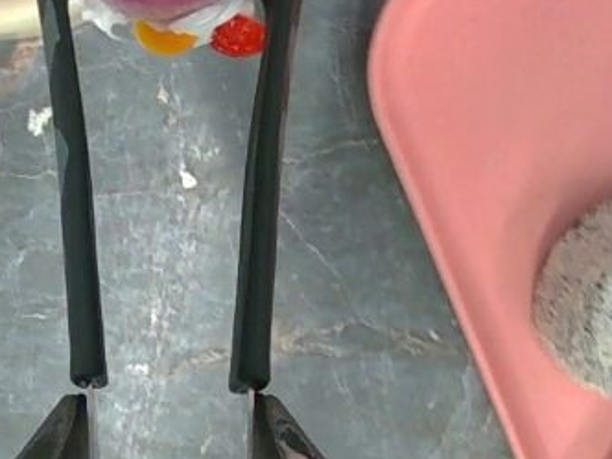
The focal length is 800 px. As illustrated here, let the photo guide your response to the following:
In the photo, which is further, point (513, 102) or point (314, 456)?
point (513, 102)

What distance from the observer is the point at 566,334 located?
0.708ft

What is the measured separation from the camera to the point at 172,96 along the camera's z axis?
0.758ft

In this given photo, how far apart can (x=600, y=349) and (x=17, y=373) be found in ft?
0.567

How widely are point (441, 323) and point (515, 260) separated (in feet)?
0.089

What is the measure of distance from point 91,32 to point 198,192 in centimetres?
5.5

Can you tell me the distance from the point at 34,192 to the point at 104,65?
4.4 cm

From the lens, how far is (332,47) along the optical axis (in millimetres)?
226

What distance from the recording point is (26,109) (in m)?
0.233

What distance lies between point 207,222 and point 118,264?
0.102 feet

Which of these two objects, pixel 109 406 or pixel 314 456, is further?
pixel 109 406

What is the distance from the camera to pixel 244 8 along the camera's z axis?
145mm

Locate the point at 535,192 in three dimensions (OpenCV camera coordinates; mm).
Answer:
(60, -9, 228)

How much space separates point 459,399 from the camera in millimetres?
243

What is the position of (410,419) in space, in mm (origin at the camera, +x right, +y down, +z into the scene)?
(31, 58, 245)

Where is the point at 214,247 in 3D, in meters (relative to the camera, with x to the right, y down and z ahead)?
(-0.028, 0.006, 0.239)

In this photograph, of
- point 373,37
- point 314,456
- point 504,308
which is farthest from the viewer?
point 504,308

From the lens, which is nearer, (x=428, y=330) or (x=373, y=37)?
(x=373, y=37)

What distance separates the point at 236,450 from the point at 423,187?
101 millimetres

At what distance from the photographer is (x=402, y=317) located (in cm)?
24.0

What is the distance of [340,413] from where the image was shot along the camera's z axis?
24.6cm

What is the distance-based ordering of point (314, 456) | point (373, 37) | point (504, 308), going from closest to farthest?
1. point (314, 456)
2. point (373, 37)
3. point (504, 308)

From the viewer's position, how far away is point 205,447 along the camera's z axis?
251mm
